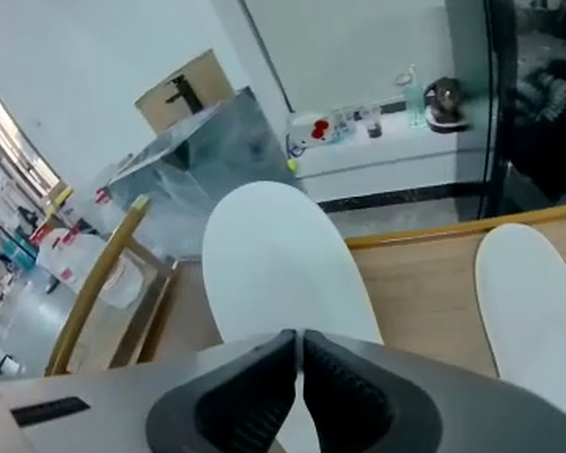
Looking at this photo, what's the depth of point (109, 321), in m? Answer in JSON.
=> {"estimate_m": 1.3}
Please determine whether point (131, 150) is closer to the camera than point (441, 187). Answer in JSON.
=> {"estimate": false}
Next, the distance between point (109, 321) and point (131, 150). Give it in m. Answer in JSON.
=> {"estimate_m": 1.1}
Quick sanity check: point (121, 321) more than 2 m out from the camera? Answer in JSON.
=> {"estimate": false}
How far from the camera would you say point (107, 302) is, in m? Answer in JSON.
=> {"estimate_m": 1.3}
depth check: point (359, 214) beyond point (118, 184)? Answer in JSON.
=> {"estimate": true}
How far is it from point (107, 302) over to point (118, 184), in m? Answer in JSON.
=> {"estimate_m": 1.0}
